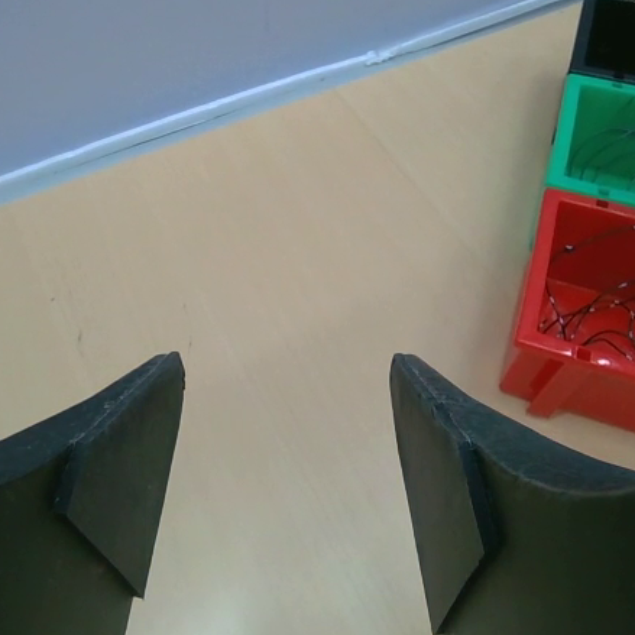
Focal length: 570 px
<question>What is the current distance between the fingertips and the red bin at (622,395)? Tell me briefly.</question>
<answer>It's 24.9 cm.</answer>
